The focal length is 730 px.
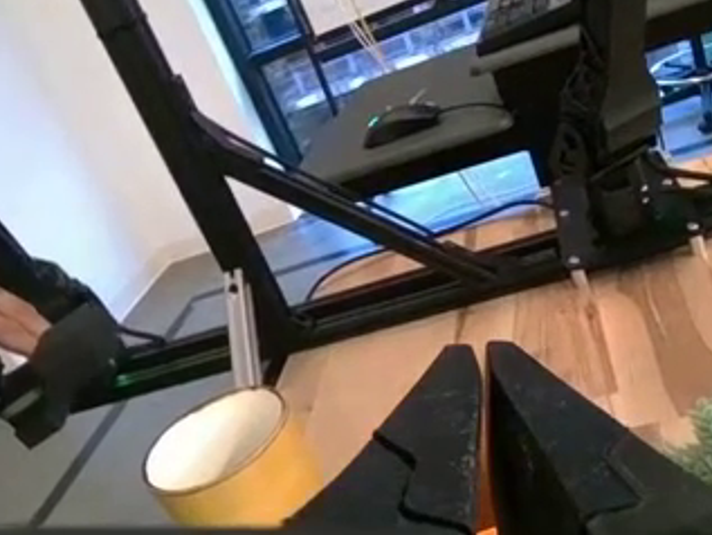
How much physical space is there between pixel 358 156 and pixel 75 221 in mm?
2614

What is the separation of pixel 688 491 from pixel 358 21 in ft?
11.079

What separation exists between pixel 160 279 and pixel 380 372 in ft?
10.872

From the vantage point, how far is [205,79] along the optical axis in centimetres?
352.5

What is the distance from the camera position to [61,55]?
3367 millimetres

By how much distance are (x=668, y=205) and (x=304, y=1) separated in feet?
9.574

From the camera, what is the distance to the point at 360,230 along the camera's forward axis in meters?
0.705

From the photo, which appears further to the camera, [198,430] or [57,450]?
[57,450]

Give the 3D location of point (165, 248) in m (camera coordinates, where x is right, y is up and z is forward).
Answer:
(-0.961, 0.100, 3.774)

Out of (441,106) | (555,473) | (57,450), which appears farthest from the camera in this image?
(57,450)

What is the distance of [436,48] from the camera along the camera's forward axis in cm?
322.8

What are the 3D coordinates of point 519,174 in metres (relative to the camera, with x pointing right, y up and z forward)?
(0.231, 0.131, 1.005)

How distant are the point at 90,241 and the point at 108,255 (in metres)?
0.121

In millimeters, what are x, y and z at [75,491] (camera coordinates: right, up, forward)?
(-878, -702, 2366)

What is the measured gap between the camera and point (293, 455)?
0.432 m

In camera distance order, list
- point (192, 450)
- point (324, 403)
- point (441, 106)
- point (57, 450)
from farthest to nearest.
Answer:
point (57, 450)
point (441, 106)
point (324, 403)
point (192, 450)

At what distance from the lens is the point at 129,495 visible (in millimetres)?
2225

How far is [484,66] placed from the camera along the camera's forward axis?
3.044 ft

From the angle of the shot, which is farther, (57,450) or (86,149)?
(86,149)

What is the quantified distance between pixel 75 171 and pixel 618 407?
330.6 cm

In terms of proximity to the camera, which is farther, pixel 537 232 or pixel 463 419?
pixel 537 232

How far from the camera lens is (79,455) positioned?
2566 mm

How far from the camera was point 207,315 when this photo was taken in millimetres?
3127
